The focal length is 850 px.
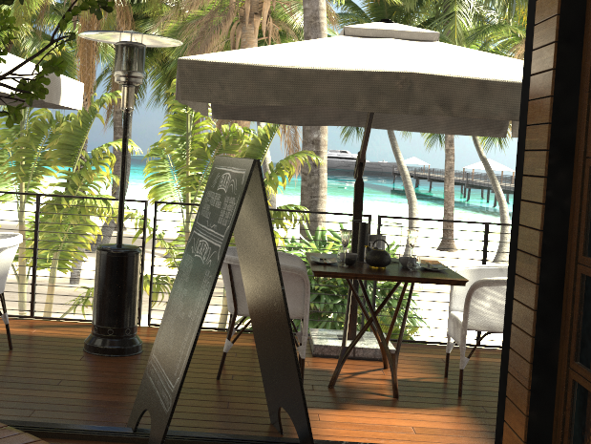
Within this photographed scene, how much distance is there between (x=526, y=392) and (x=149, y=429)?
1.79m

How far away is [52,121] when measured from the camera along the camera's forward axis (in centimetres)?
1129

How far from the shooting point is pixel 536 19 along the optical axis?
395 cm

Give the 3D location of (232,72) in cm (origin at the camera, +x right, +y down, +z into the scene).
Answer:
(-32, -76, 425)

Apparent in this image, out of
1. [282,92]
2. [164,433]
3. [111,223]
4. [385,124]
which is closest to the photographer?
[164,433]

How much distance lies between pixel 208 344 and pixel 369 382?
1336mm

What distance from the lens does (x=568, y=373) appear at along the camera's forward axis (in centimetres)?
370

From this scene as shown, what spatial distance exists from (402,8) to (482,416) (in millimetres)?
29597

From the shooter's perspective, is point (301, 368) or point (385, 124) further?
point (385, 124)

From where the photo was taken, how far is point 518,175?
4.09m

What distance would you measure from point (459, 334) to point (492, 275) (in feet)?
2.02

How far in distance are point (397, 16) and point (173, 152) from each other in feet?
73.3

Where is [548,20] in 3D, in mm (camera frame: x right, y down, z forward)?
(1126, -898, 3774)

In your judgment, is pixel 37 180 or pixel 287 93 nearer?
pixel 287 93

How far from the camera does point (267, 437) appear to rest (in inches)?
165

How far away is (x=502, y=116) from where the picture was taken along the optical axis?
4307 mm

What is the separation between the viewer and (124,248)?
567cm

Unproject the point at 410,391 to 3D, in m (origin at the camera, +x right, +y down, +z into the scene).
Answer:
(0.71, 1.05, 5.33)

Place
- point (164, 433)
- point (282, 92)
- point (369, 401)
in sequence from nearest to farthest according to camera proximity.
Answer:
1. point (164, 433)
2. point (282, 92)
3. point (369, 401)

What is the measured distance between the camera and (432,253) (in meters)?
36.8

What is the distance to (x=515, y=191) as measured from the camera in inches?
163

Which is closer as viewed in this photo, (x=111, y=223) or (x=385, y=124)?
(x=385, y=124)

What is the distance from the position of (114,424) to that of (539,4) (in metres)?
2.91
